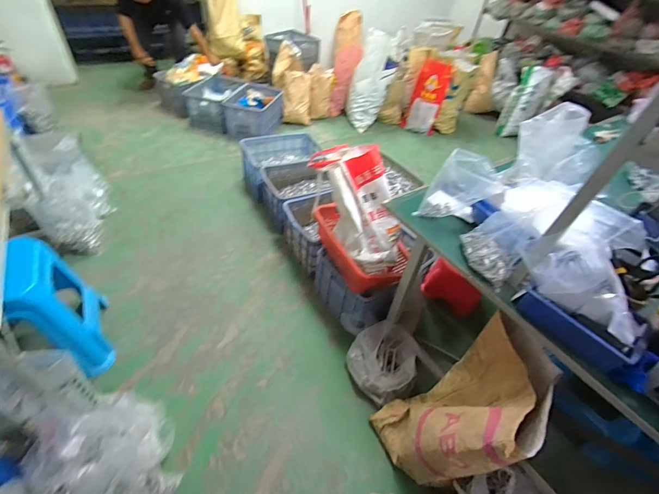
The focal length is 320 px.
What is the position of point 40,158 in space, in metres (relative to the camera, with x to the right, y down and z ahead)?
(-1.531, -0.469, 1.695)

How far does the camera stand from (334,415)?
123.5 centimetres

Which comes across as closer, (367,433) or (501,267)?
(501,267)

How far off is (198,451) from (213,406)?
15.2 cm

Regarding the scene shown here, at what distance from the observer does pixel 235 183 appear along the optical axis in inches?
89.83

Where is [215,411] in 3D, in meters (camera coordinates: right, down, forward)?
(-0.441, 0.634, 1.233)

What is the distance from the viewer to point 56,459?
0.932m

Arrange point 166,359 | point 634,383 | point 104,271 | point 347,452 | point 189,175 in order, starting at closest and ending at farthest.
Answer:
point 634,383 → point 347,452 → point 166,359 → point 104,271 → point 189,175

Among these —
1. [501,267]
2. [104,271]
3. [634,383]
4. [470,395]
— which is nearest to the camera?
[634,383]

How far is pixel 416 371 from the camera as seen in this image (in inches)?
52.18

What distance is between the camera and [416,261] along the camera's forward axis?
45.65 inches

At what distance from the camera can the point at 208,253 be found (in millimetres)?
1795

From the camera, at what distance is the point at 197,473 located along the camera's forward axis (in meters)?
1.088

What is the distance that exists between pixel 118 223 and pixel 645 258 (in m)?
2.291

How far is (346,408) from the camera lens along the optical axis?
1.260 m

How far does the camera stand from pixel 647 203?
80.5 centimetres

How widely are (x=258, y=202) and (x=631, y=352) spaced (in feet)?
6.152

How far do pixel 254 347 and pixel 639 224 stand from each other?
1.343 metres

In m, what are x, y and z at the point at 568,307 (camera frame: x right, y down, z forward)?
(0.555, 0.140, 0.743)

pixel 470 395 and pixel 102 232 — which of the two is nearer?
pixel 470 395

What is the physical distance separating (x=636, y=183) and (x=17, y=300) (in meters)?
2.347

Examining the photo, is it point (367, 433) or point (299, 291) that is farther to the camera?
point (299, 291)

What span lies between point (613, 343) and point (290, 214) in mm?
1348
